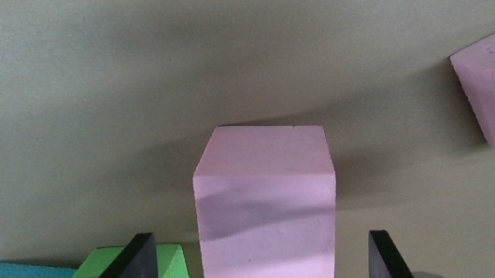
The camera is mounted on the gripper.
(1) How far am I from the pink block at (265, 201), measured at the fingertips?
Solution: 18 millimetres.
